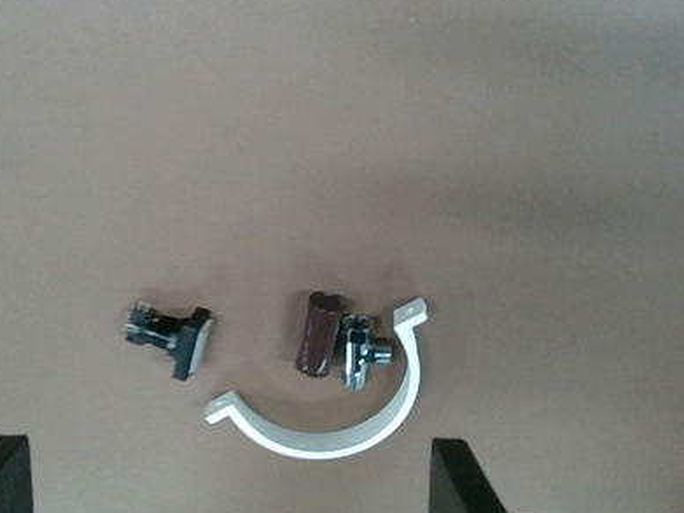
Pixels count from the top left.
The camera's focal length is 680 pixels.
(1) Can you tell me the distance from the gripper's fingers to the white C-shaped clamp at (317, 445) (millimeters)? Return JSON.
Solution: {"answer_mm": 422}
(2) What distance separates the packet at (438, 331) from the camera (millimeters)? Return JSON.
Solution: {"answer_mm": null}
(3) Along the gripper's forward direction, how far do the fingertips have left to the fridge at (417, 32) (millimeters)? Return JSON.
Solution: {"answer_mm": null}
